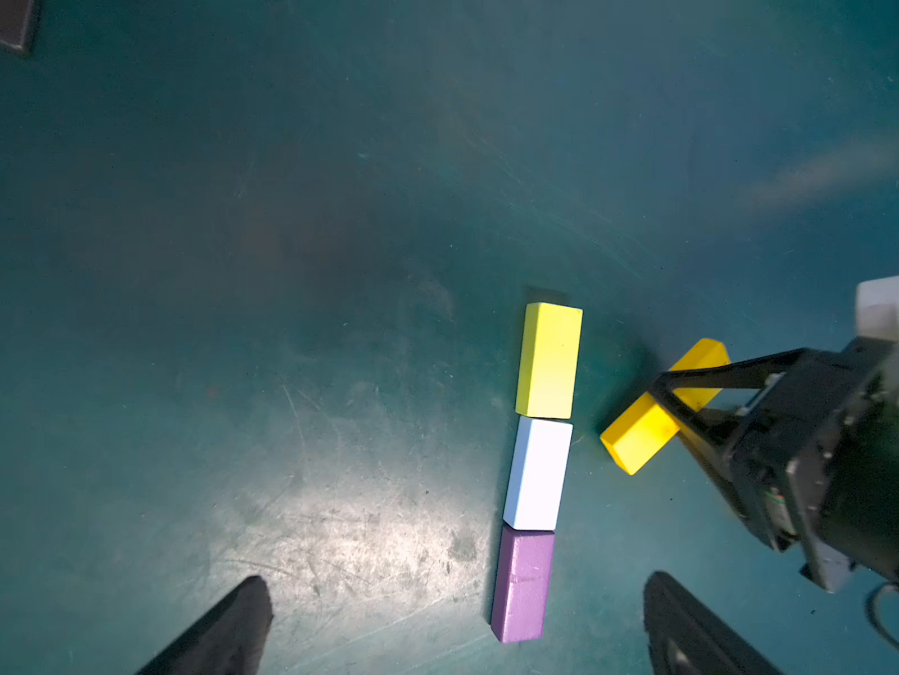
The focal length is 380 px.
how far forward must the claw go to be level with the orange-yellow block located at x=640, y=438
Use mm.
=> 116
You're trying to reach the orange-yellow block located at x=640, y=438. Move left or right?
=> right
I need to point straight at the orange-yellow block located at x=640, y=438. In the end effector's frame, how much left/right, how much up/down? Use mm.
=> right: 108 and down: 53
